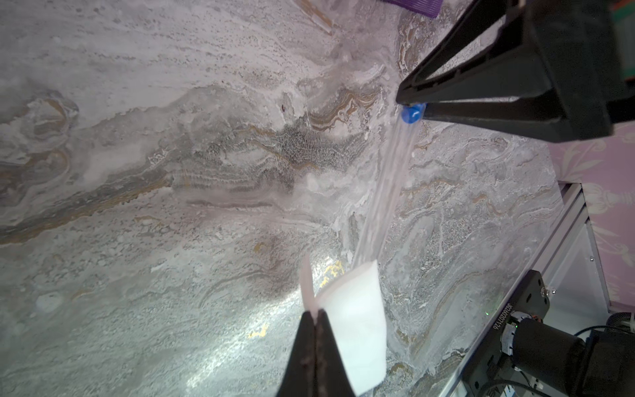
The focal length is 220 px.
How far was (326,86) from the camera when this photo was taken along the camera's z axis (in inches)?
7.86

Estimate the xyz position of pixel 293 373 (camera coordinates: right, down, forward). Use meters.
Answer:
(-0.006, 0.048, 0.063)

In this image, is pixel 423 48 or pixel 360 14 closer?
pixel 360 14

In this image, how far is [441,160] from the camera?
0.261m

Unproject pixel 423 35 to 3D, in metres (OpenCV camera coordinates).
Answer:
(0.121, -0.167, 0.248)

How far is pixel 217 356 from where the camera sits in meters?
0.163

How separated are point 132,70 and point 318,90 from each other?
133mm

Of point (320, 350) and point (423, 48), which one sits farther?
point (423, 48)

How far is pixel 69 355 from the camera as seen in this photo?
13.1 cm

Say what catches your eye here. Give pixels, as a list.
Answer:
- folded white wipe [354, 327]

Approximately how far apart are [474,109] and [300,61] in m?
0.136

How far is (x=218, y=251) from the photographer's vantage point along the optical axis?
164 mm

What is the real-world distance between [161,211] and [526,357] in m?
0.425

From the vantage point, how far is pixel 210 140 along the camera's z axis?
0.161 metres

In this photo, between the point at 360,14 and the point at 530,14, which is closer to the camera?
the point at 530,14

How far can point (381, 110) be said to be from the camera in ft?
0.738

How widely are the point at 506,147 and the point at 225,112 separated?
372 millimetres

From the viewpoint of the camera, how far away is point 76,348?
0.132 meters
